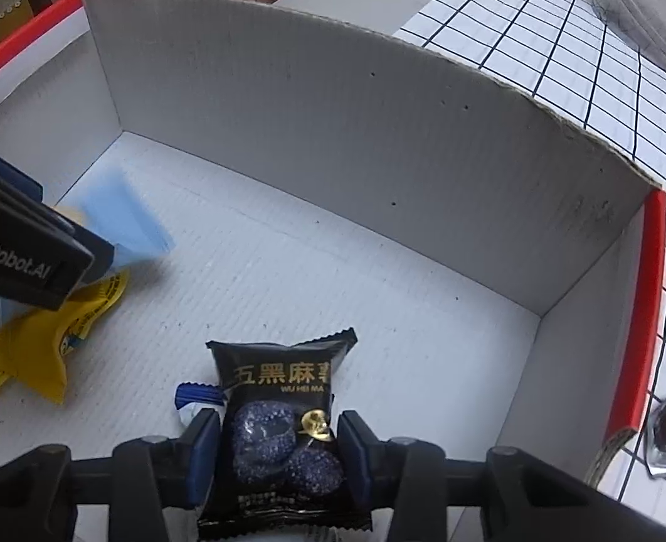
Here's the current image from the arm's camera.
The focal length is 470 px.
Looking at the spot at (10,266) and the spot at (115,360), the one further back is the spot at (115,360).
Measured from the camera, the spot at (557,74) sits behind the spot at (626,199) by 203 mm.
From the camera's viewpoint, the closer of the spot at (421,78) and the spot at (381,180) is the spot at (421,78).
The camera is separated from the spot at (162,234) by 183 mm.
